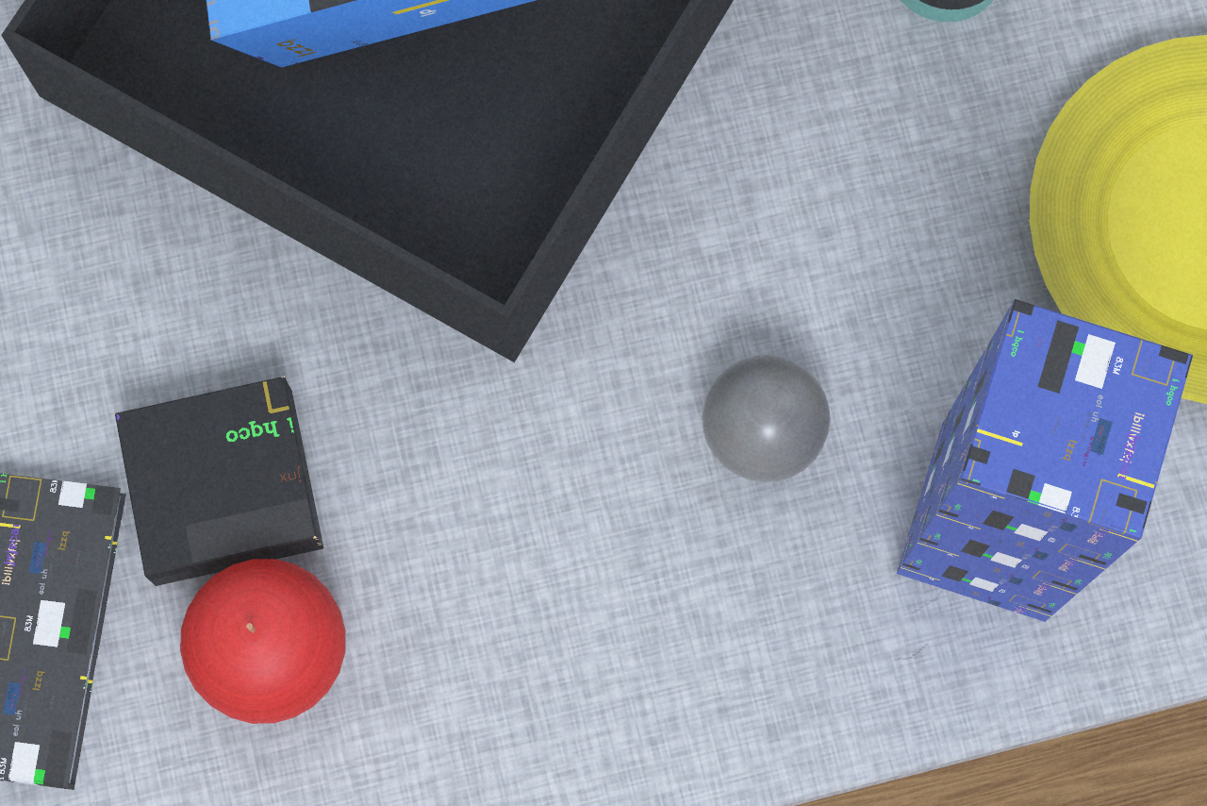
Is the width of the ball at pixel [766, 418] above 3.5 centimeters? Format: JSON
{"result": true}
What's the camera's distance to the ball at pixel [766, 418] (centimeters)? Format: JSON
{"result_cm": 105.1}
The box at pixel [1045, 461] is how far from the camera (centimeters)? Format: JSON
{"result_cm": 89.6}
